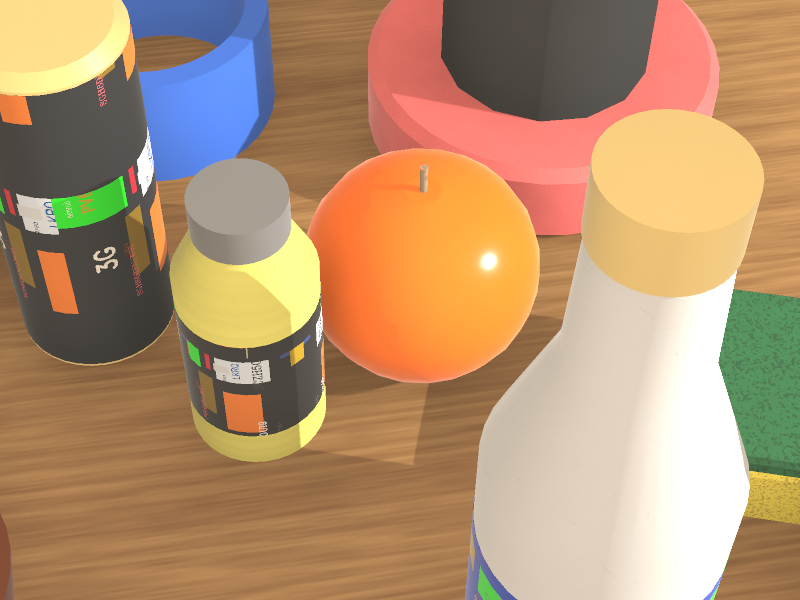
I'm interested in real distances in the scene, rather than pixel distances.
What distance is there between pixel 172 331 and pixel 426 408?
95 mm

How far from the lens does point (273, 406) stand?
1.561ft

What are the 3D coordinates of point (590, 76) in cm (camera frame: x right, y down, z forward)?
(6.8, -7.9, 53.7)

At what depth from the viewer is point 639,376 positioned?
0.285 m

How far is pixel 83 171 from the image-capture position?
448mm

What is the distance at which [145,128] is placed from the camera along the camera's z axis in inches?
18.37

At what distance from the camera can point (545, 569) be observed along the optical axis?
32.1 centimetres

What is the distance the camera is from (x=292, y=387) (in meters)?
0.473

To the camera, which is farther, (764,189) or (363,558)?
(764,189)

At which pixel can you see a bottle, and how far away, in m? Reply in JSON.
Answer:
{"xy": [628, 386], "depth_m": 0.287}

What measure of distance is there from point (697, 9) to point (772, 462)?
25.4 centimetres

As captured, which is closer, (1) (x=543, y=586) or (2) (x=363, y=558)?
(1) (x=543, y=586)

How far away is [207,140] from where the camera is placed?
0.571m

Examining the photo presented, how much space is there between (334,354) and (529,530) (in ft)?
0.708

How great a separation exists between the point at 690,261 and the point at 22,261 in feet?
0.920

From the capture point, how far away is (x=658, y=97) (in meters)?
0.560

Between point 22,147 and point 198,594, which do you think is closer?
point 22,147

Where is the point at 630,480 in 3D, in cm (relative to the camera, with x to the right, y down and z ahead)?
(4.6, 3.6, 30.2)
